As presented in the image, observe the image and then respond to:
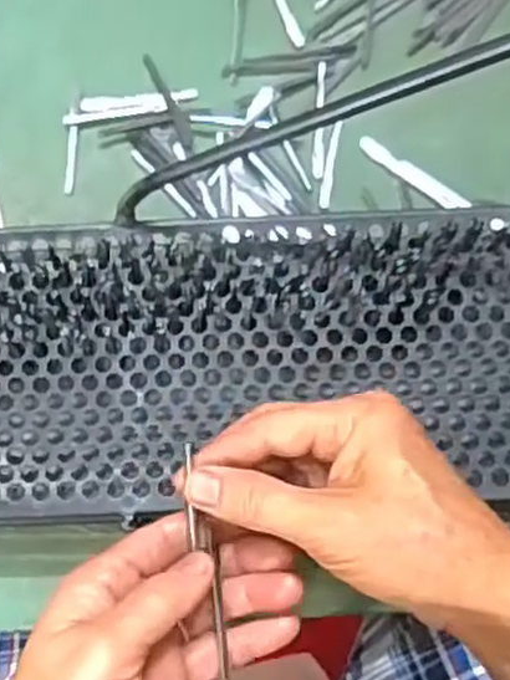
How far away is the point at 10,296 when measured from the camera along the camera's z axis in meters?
0.40

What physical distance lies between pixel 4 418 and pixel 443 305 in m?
0.22

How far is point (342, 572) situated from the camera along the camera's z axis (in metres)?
0.30

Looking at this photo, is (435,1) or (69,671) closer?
(69,671)

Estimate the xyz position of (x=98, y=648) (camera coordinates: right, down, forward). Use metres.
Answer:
(-0.054, 0.108, 0.276)

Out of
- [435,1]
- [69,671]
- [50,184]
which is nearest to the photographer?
[69,671]

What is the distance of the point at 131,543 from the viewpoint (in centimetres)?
32.3

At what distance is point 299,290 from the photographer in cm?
41.2

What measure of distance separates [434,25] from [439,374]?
0.786 feet

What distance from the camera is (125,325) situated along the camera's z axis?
0.40 meters

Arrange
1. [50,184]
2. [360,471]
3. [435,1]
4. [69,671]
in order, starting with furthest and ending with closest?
1. [435,1]
2. [50,184]
3. [360,471]
4. [69,671]

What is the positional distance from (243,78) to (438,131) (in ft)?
0.39

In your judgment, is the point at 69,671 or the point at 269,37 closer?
the point at 69,671

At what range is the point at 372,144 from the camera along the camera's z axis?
0.51 m

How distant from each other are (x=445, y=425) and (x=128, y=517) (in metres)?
0.15

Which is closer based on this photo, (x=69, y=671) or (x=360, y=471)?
(x=69, y=671)

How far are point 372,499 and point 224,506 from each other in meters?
0.06

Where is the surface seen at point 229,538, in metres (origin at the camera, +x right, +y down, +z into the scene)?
(-0.011, 0.082, 0.337)

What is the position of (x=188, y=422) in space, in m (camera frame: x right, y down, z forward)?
(-0.032, 0.040, 0.393)

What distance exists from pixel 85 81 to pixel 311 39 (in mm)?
136

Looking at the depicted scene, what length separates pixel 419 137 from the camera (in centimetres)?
52.5

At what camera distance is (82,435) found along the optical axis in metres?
0.39

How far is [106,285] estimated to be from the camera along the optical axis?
40.6 centimetres
